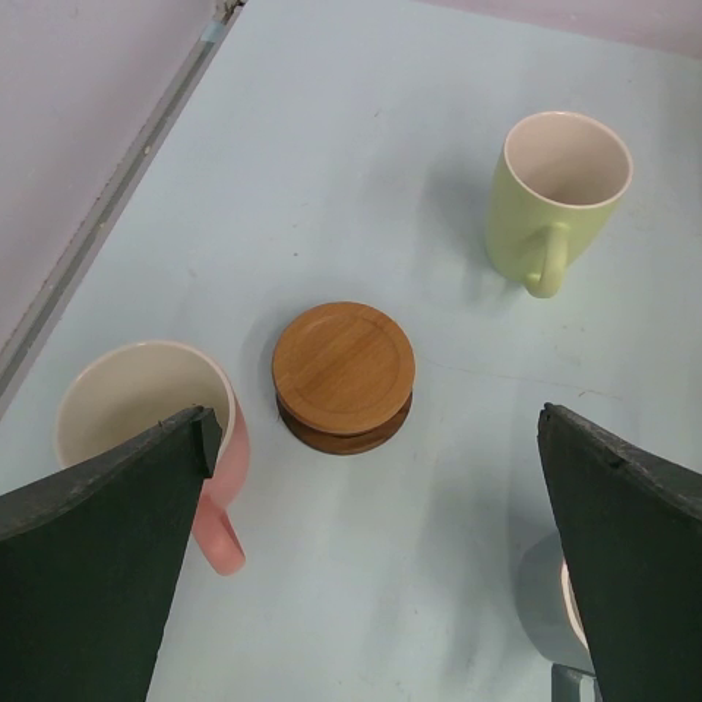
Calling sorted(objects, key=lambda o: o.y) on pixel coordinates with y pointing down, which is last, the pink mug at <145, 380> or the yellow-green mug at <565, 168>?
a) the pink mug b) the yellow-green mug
a
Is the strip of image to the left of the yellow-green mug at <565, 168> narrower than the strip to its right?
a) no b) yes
a
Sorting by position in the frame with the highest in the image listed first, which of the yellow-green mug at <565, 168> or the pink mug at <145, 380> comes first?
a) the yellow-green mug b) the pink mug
a
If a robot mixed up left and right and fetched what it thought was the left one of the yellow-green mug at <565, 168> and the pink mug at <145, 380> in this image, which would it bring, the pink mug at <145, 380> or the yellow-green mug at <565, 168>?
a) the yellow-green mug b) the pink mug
a
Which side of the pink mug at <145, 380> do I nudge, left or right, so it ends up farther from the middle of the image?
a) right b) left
a
